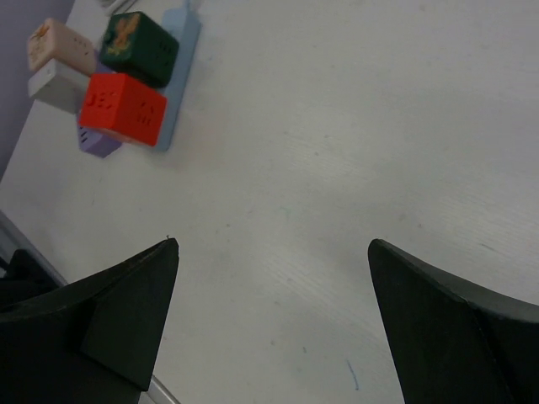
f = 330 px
Advance the TCP 20 in along its approach direction: would it remain short of the light blue block? Reply YES or NO. -> NO
What is the depth gap between the gripper fingertips and the dark green cube adapter, along the approach direction only? Roughly is fine. -> 10 in
For alignment with the light blue block, is a rightward move of the end effector required? Reply YES or NO. -> NO
